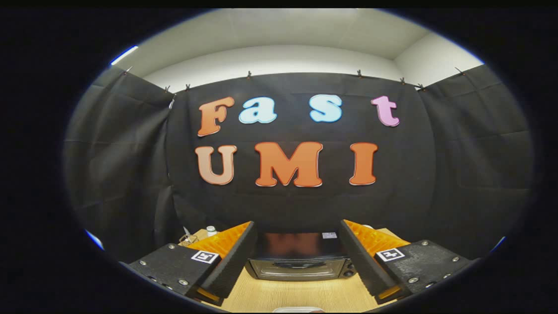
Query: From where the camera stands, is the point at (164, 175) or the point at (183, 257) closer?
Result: Between the point at (164, 175) and the point at (183, 257), the one more in the foreground is the point at (183, 257).
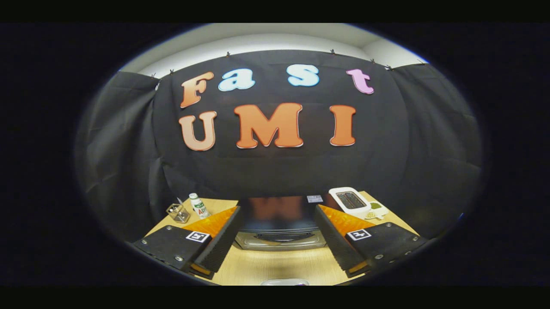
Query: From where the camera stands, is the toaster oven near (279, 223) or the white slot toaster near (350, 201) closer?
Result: Between the toaster oven near (279, 223) and the white slot toaster near (350, 201), the one more in the foreground is the toaster oven.
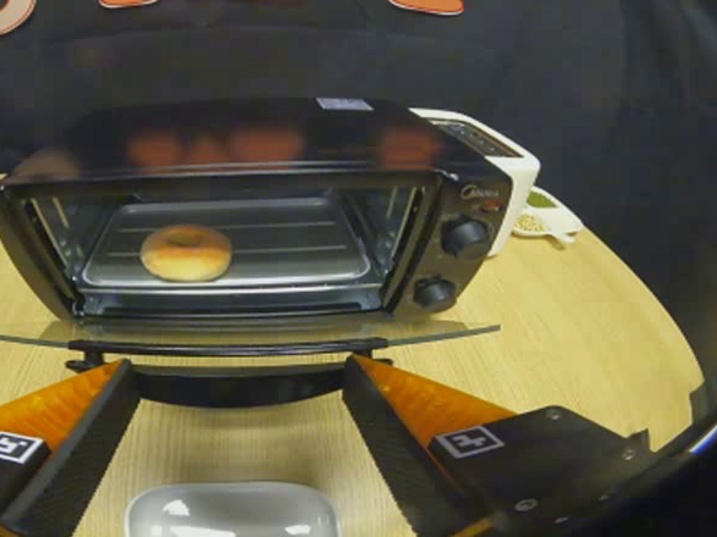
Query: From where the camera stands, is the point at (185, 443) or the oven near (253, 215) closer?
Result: Between the point at (185, 443) and the oven near (253, 215), the one more in the foreground is the point at (185, 443).
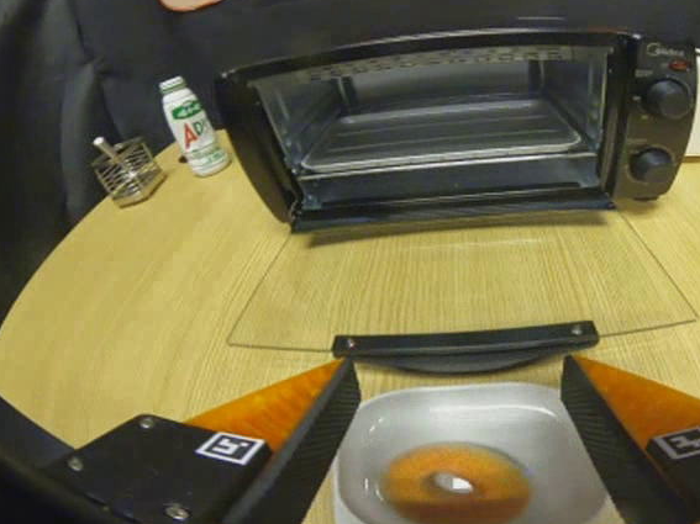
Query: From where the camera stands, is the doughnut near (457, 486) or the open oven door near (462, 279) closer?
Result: Between the doughnut near (457, 486) and the open oven door near (462, 279), the one more in the foreground is the doughnut.
